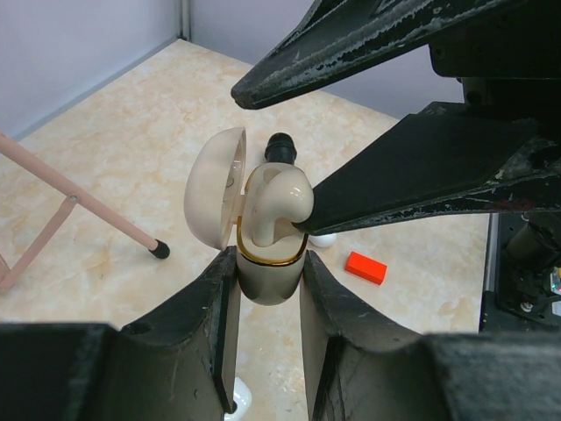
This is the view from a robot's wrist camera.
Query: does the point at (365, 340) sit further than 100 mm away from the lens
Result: nope
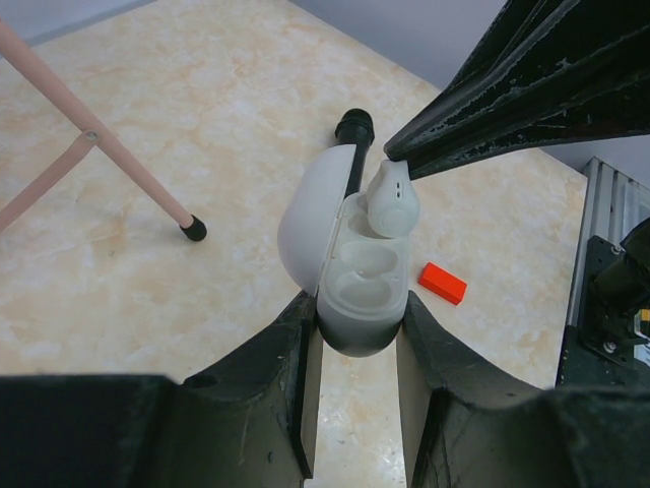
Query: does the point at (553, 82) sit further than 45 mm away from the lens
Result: yep
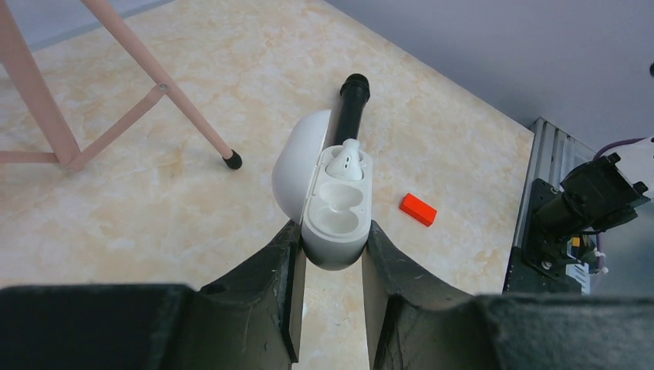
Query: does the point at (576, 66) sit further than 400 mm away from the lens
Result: yep
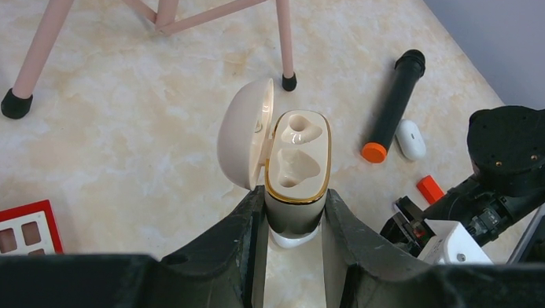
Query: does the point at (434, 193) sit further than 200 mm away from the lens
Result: yep
